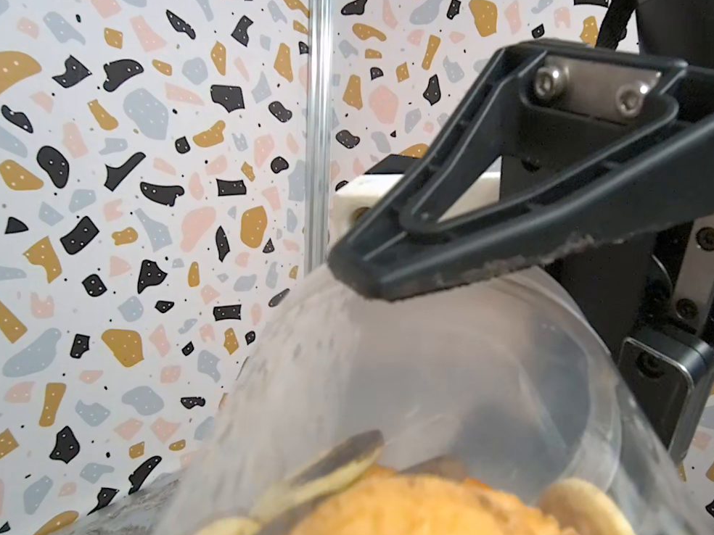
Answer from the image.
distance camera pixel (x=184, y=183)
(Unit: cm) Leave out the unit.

73.1

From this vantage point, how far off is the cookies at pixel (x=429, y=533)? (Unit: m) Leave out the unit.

0.061

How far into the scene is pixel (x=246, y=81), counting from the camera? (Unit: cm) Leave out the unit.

77.9

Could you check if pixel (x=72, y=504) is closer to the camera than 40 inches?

yes

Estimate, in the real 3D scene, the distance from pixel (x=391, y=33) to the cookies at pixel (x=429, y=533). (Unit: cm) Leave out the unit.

84.5

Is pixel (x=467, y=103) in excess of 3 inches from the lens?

yes

